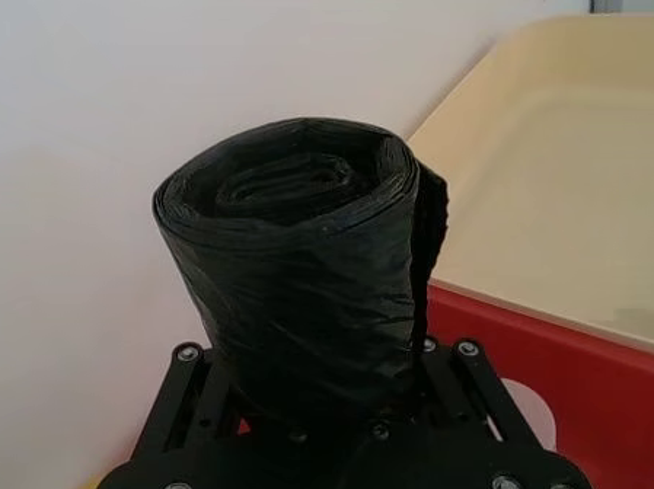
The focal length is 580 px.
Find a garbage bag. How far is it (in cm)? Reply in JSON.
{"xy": [341, 274], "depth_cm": 9.7}
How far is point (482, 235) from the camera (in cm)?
46.5
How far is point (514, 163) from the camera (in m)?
0.513
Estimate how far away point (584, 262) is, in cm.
41.6
